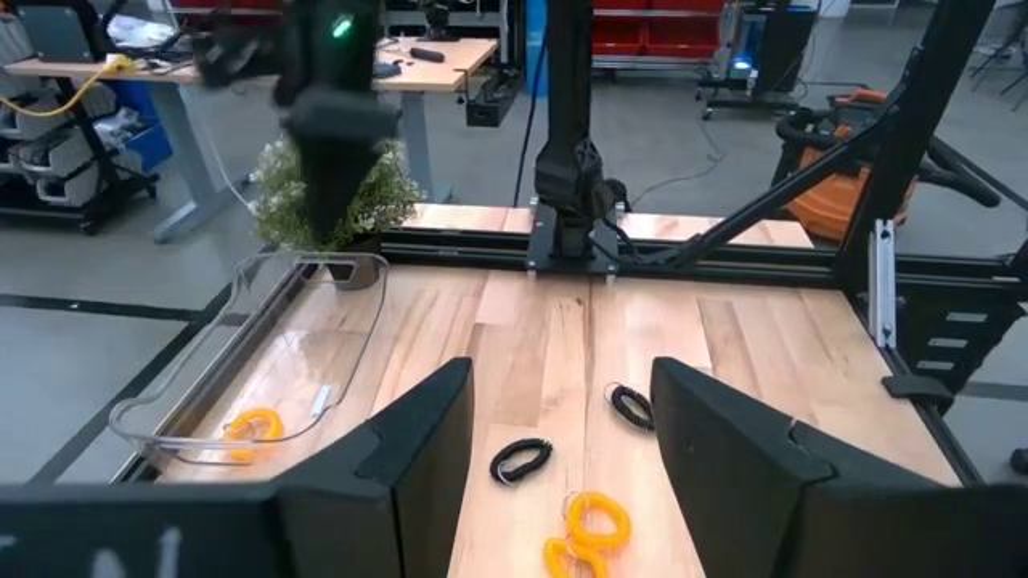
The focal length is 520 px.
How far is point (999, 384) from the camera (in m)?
1.629
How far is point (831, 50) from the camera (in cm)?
398.4
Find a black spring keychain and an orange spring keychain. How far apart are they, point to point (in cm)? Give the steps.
Black spring keychain: at (508, 476), depth ≈ 46.7 cm
Orange spring keychain: at (236, 431), depth ≈ 51.2 cm
Gap in the image plane ≈ 27.2 cm
Depth gap = 51.2 - 46.7 = 4.5 cm
Distance = sqrt(gap in the image plane^2 + depth gap^2) = sqrt(27.2^2 + 4.5^2) = 27.6 cm
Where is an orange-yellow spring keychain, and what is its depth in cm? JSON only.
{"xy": [583, 545], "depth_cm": 41.3}
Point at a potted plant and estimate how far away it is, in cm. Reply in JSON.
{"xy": [387, 198], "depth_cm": 62.8}
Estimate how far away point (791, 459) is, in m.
0.064
